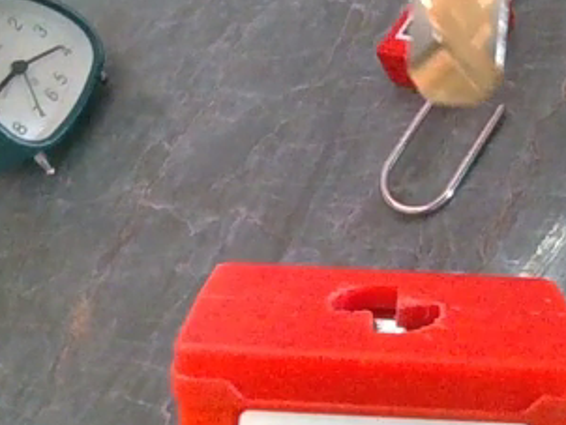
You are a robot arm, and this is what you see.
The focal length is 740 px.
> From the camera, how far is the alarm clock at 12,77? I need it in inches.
15.2
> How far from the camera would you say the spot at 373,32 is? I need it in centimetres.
34.6
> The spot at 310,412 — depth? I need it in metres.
0.067
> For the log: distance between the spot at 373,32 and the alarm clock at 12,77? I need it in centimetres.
18.1
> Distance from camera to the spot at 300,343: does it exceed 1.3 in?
yes
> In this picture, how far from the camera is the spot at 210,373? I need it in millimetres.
68
